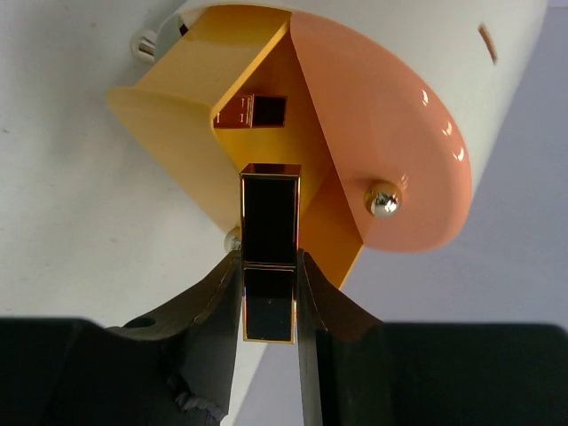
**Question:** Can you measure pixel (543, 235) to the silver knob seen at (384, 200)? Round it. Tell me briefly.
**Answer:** 36 centimeters or so.

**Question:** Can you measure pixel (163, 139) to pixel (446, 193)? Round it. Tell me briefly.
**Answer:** 15 centimeters or so.

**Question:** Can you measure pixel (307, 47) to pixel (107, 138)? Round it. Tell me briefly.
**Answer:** 19 centimeters or so.

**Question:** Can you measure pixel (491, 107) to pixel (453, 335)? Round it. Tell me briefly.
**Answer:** 18 centimeters or so.

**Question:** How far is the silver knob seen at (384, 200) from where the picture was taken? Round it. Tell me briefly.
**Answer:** The camera is 21 centimeters from the silver knob seen at (384, 200).

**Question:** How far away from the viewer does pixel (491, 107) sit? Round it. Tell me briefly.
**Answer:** Its depth is about 17 centimeters.

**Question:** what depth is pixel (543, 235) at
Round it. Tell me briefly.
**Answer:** I'd say 44 centimeters.

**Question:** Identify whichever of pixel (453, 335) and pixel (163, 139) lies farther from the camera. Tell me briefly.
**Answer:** Pixel (163, 139).

